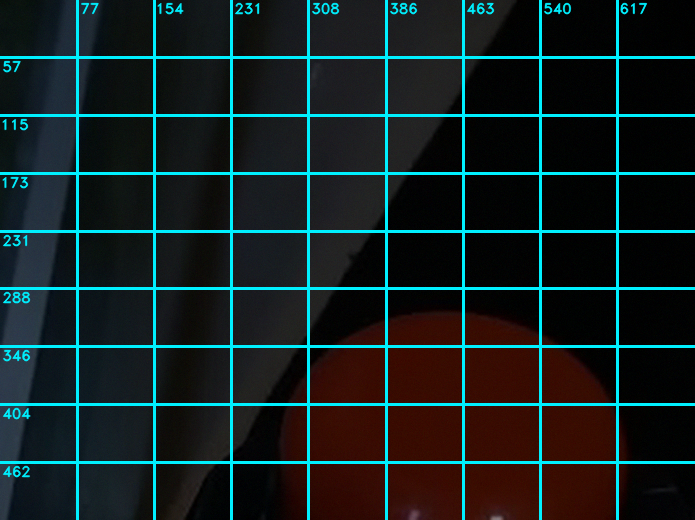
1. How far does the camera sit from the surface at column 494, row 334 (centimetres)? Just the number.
8.2
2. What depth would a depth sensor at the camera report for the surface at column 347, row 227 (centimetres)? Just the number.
62.2
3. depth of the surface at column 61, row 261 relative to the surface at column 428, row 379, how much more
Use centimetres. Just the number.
23.7
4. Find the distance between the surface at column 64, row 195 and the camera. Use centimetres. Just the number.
30.4
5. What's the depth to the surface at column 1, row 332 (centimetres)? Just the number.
30.9
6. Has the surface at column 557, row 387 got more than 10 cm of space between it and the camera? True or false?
false
